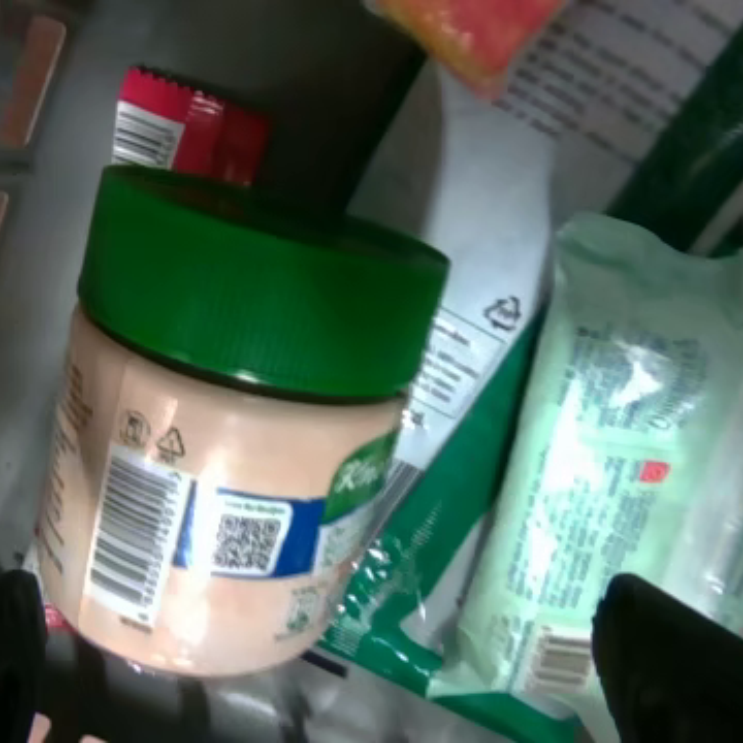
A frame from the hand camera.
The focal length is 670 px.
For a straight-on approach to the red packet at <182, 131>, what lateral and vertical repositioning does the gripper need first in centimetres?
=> 2.9 cm left, then 5.5 cm up
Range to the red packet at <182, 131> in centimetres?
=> About 14.9 cm
